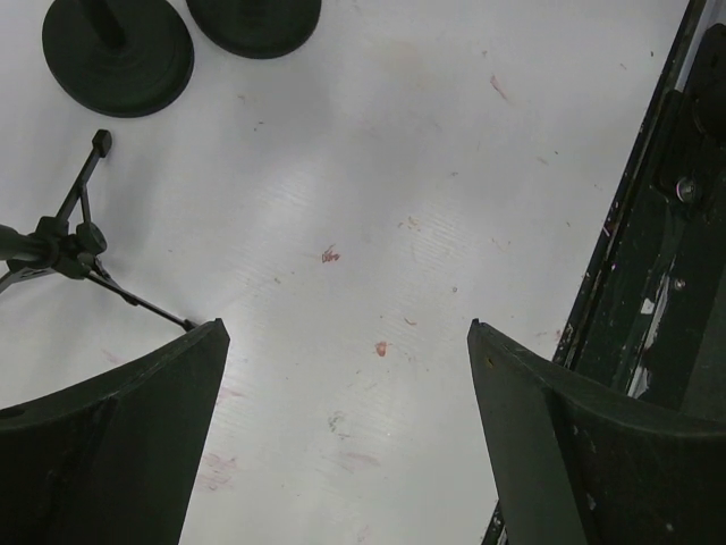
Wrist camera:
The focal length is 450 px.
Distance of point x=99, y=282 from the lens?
11.6 inches from the camera.
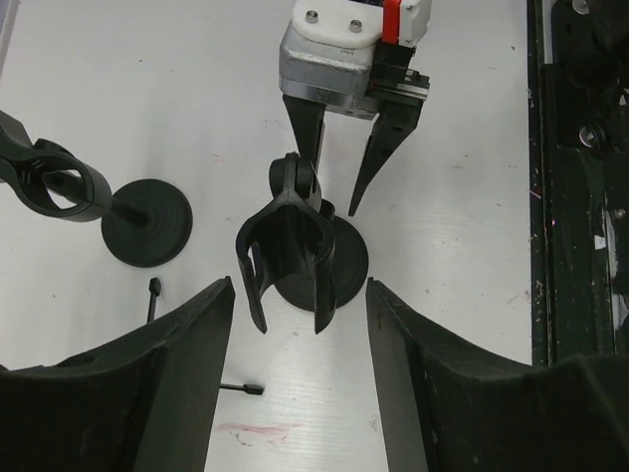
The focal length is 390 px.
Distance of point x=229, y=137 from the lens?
19.6 inches from the camera.
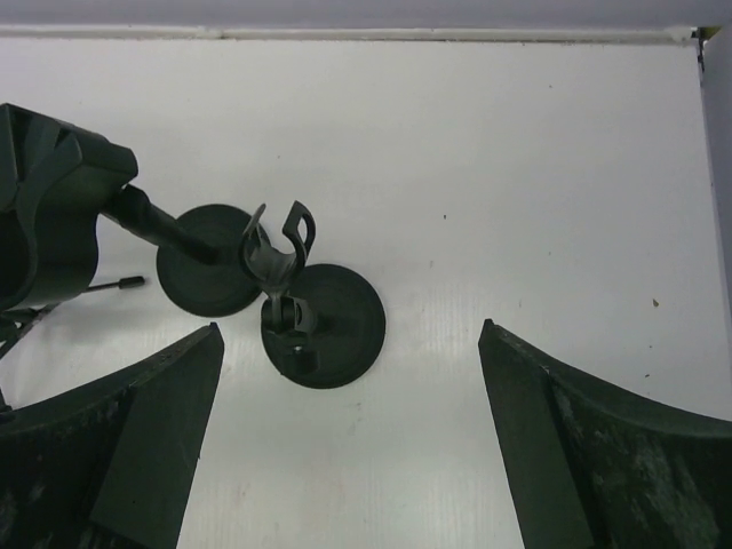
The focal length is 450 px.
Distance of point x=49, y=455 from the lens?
2.7 inches from the camera.
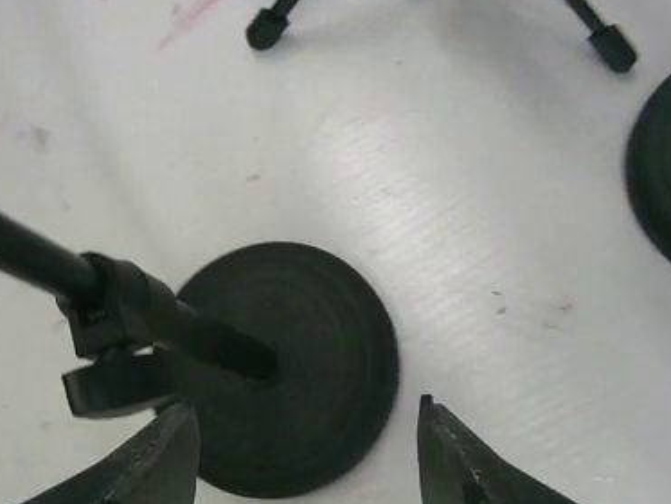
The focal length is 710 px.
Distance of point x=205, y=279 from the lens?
12.9 inches from the camera.
